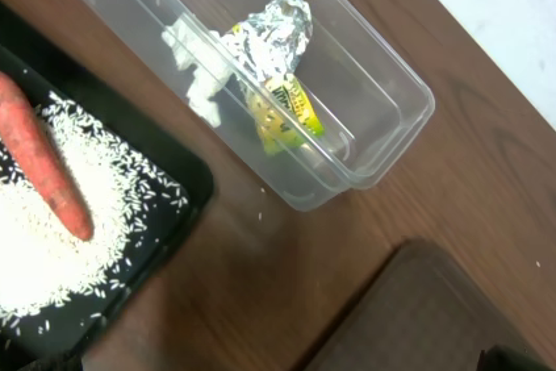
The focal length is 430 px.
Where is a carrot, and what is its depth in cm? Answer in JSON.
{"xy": [32, 167], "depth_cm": 29.0}
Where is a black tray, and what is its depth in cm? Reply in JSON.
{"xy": [183, 192], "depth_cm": 34.7}
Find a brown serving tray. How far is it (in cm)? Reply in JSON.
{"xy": [431, 365], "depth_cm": 38.9}
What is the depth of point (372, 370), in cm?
36.5
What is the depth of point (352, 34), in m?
0.362
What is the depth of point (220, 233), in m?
0.354
